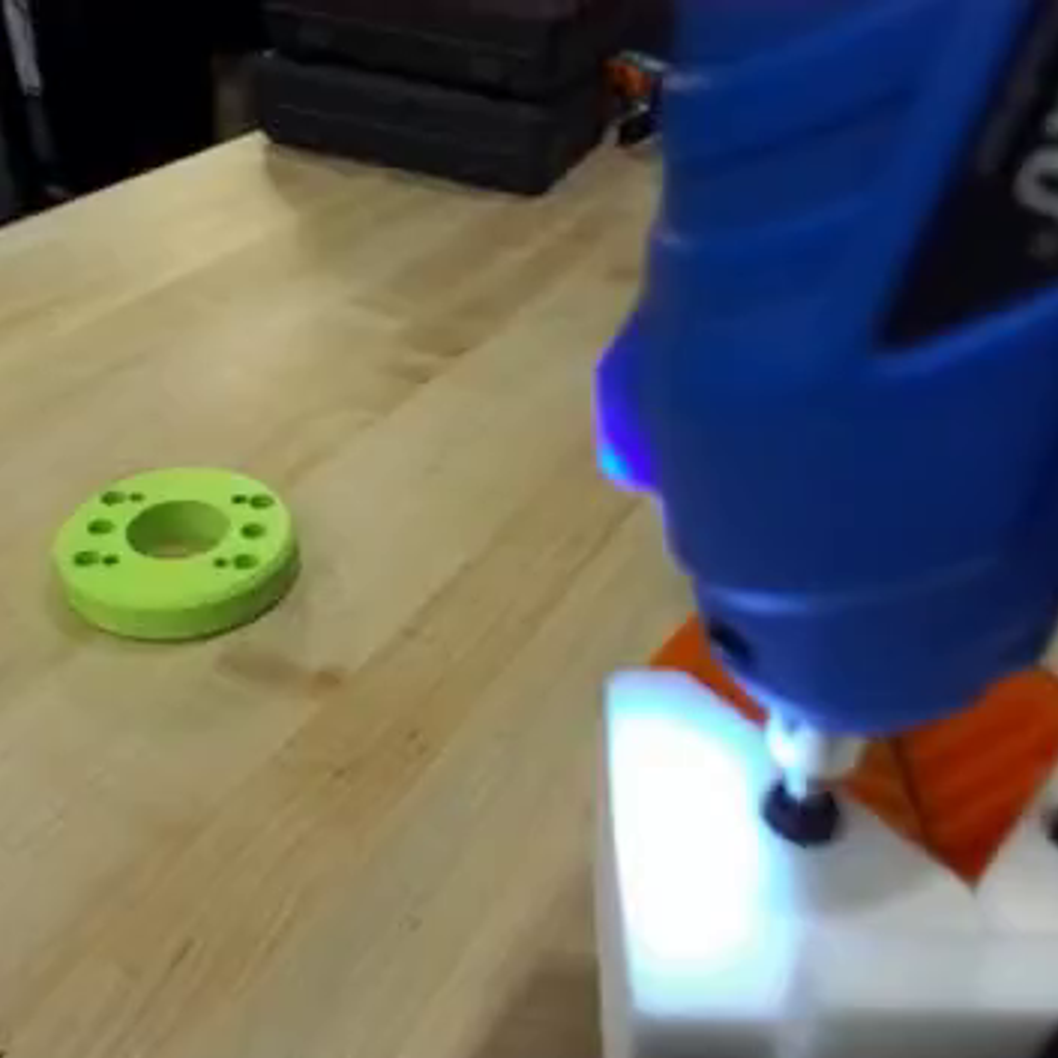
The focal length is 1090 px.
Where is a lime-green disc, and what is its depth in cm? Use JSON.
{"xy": [178, 549], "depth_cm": 44.1}
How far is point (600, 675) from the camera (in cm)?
40.6
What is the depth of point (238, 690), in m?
0.387
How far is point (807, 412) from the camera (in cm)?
10.8
